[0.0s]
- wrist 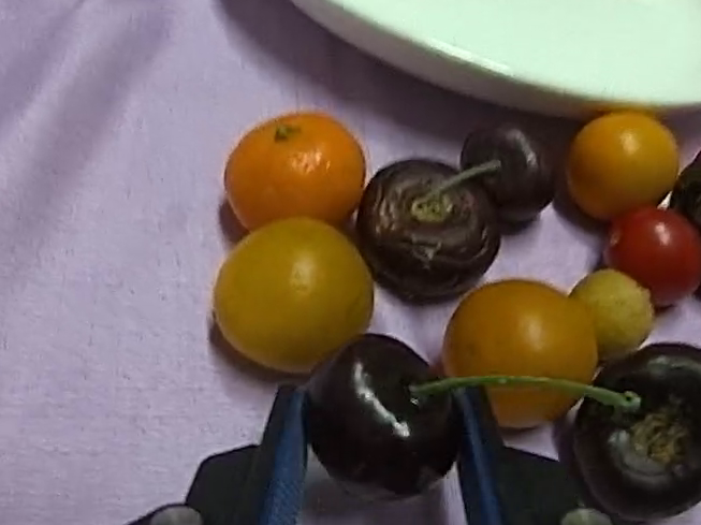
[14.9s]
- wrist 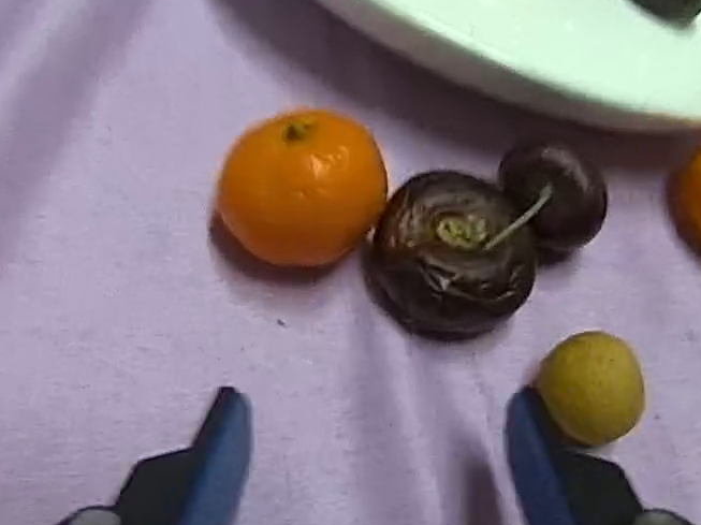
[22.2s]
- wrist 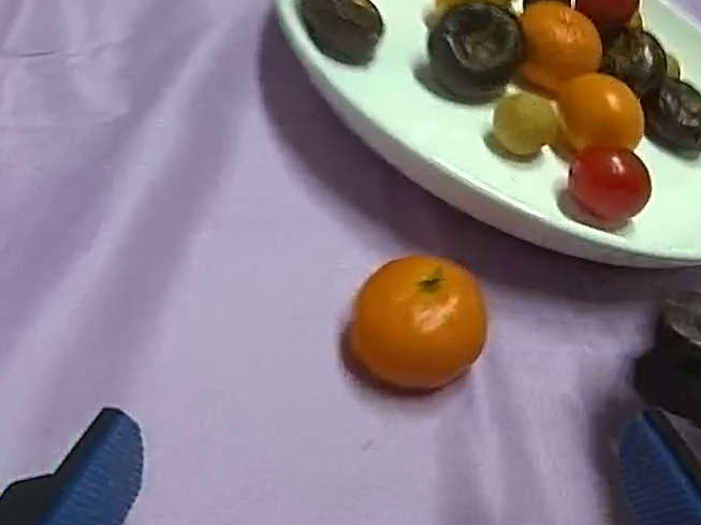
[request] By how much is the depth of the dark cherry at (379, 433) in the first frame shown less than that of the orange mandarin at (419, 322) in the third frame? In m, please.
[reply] 0.062 m
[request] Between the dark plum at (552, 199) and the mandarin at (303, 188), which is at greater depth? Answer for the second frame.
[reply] the dark plum
